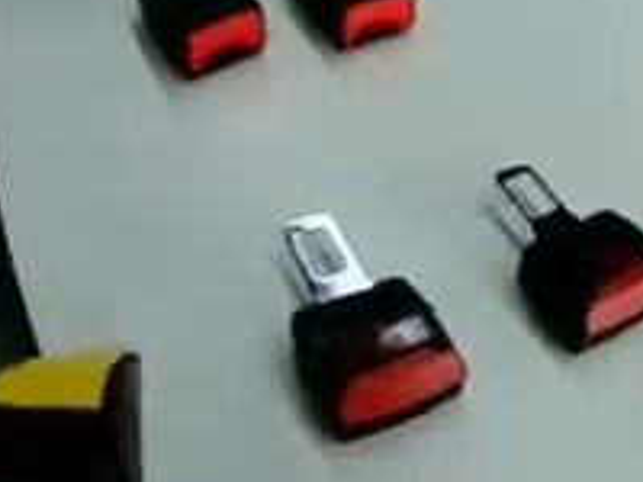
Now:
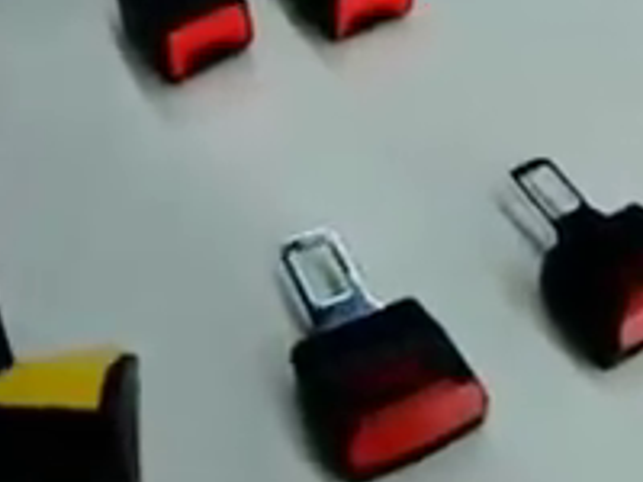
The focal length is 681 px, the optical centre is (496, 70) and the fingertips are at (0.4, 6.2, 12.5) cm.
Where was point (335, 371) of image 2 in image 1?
[330, 338]
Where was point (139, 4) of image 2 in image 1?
[160, 5]
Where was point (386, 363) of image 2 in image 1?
[376, 332]
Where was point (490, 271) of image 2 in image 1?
[473, 264]
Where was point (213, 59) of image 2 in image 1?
[229, 60]
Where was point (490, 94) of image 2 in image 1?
[482, 104]
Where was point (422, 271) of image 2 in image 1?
[411, 258]
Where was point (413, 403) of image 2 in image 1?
[398, 368]
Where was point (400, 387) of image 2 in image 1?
[387, 353]
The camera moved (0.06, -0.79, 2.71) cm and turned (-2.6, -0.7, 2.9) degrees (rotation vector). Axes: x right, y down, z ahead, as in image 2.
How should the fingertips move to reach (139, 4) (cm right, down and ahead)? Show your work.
Match in image 1: (160, 5)
Lens distortion: too large to triangulate
Depth by eye ≈ 29.2 cm
Right of the camera ≈ -17.0 cm
Down from the camera ≈ -3.1 cm
From the fingertips = (right, down, depth) - fingertips = (-17.0, -3.1, 29.2) - (0.4, 6.2, 12.5) = (-17.4, -9.3, 16.7) cm
Would the fingertips close on that exact spot? no
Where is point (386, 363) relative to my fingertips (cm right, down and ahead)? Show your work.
Match in image 1: (376, 332)
Lens distortion: large, but it has little effect on this depth
With the camera's turn undone = (376, 332) rotated by (2.6, 0.7, -2.9) degrees = (399, 302)
Disparity in y = 302 - 363 = -61 px
Pixels from centre = 302 - 70 = 232 px
Depth = (focal length × move down - pixels from centre × move ahead) / disparity = (681 × (-0.79) - 232 × 2.71) / (-61) = (-537.99 - 628.72) / (-61) = -1166.71 / (-61) = 19.1 cm
Right of the camera ≈ -3.4 cm
Down from the camera ≈ 9.0 cm
From the fingertips = (right, down, depth) - fingertips = (-3.4, 9.0, 19.1) - (0.4, 6.2, 12.5) = (-3.8, 2.8, 6.6) cm
Would the fingertips close on that exact spot? no
